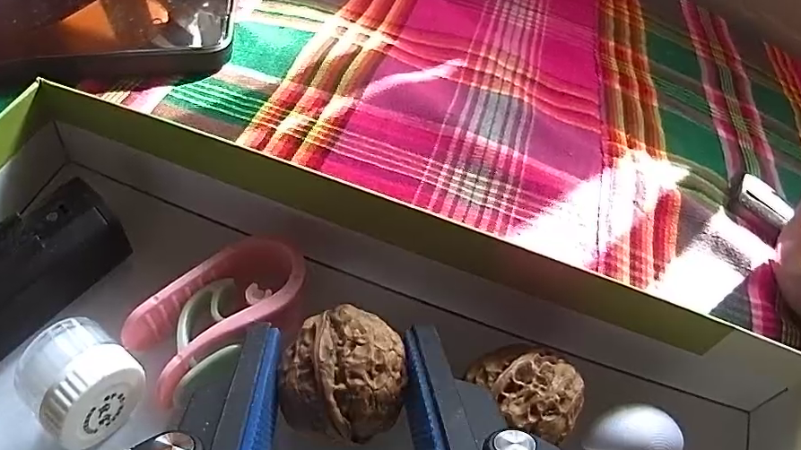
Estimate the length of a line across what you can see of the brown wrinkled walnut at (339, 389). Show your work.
Real size: about 2.7 cm
Endpoints: (329, 437), (357, 307)
Size in the image = sqrt((357 - 329)^2 + (437 - 307)^2) = 133 px
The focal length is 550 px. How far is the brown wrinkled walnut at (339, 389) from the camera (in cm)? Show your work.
Depth = focal length * real size / size in the image = 550 * 2.7 / 133 = 11.2 cm
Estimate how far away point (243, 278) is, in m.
0.13
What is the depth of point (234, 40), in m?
0.22
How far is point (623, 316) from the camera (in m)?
0.12
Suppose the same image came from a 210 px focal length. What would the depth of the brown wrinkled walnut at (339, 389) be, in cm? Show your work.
Depth = focal length * real size / size in the image = 210 * 2.7 / 133 = 4.3 cm
